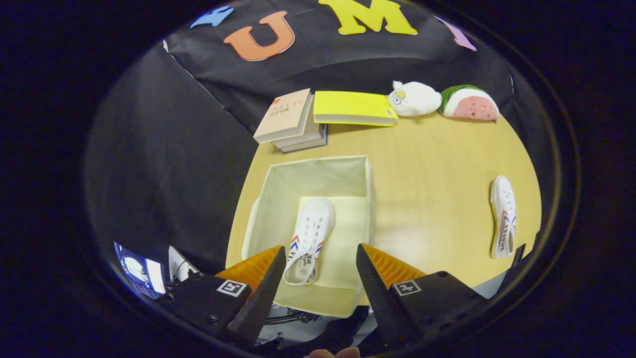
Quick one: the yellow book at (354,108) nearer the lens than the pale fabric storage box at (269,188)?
no

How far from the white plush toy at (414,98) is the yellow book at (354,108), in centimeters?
19 cm

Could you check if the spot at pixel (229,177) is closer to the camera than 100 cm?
yes

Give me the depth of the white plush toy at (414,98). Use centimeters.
35 cm

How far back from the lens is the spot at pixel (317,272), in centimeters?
29 cm

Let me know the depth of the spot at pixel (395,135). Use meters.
0.43 m

